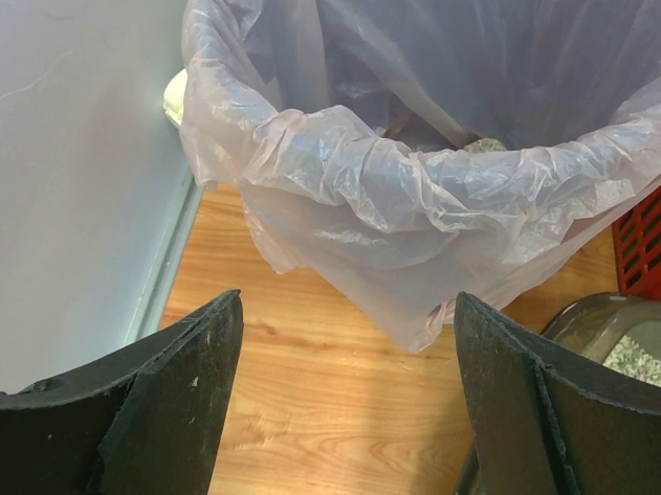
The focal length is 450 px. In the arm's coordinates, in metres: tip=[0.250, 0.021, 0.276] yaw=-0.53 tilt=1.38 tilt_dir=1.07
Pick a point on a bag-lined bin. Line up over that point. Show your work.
Bag-lined bin: pixel (445, 181)
Where the gripper would land: (389, 416)
Error right in the picture ~ 0.034 m
Error up in the picture ~ 0.036 m
Picture right, in the arm's axes = (cos(yaw), sin(yaw)) = (cos(-0.53), sin(-0.53)) = (0.863, -0.506)
Picture up, in the arm's axes = (-sin(yaw), cos(yaw)) = (0.506, 0.863)
Move = error right * picture right + error up * picture up = 0.034 * (0.863, -0.506) + 0.036 * (0.506, 0.863) = (0.048, 0.014) m
Goal = tip + move = (0.250, 0.021) + (0.048, 0.014) = (0.298, 0.035) m
Distance to move = sqrt(0.048**2 + 0.014**2) = 0.050 m
Lined up before moving (within 0.02 m)? 0.050 >= 0.02, so no
